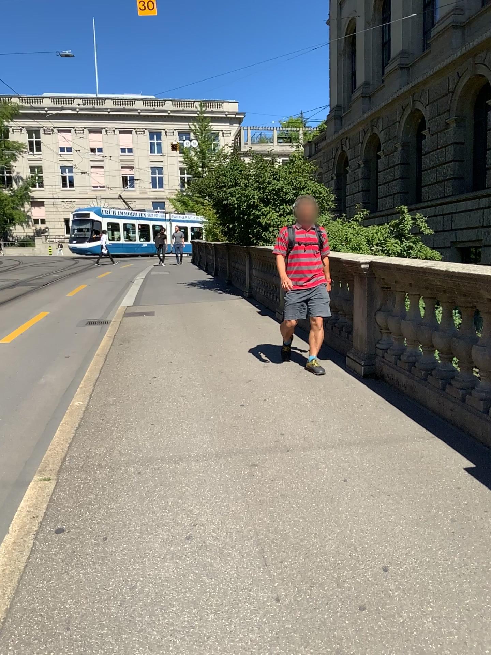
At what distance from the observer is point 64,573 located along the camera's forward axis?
225cm

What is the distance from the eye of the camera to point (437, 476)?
9.68 feet

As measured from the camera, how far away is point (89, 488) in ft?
9.71

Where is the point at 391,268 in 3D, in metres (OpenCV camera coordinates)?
(1.14, -0.45, 4.28)

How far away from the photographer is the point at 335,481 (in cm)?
295

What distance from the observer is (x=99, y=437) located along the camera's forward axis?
11.9 ft

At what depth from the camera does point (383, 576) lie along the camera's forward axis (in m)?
2.15

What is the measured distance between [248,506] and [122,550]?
654mm

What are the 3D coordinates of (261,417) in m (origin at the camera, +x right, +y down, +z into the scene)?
(0.11, 0.67, 4.01)

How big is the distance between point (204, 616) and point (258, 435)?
5.72ft

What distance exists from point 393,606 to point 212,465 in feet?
4.77

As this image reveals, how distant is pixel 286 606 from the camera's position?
6.57ft

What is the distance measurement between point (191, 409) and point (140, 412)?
39cm

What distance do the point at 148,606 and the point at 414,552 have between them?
43.6 inches

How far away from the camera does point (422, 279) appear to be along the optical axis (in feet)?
13.1

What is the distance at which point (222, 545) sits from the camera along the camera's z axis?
240 cm

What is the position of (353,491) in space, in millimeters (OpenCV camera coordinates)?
(552, 859, 2828)
